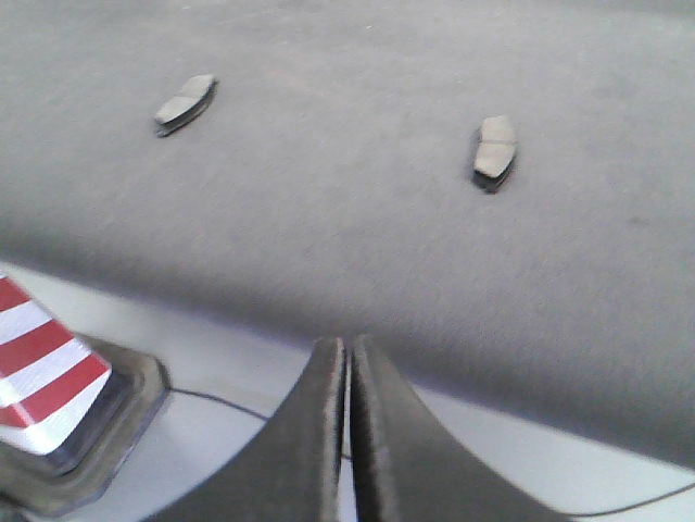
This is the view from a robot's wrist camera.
**How far is point (200, 427) from me, looking through this camera, in m? Number only.**
1.226

**More than 0.2 metres between the camera and point (285, 200)? (yes/no)**
Yes

**How far would I have to move to get from point (633, 188) to point (470, 392) in a straight line, in m? Number only.**
0.246

